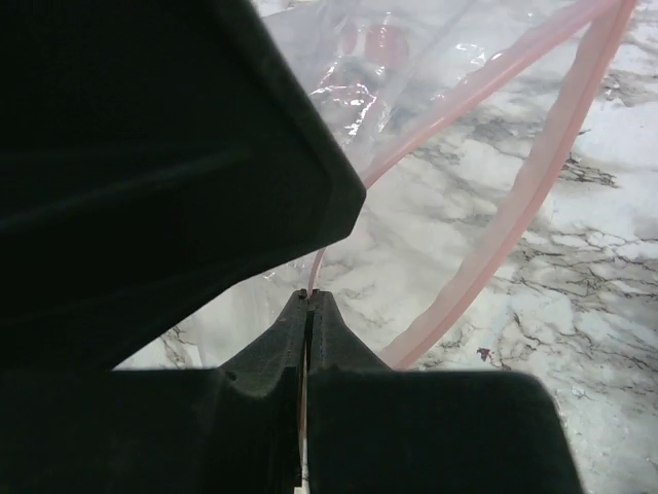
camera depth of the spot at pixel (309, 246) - 7.7 cm
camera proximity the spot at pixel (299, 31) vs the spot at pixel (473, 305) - the spot at pixel (473, 305)
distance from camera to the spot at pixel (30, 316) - 4.5 cm
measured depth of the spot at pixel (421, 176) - 35.9 cm
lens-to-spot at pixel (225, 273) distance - 6.4 cm
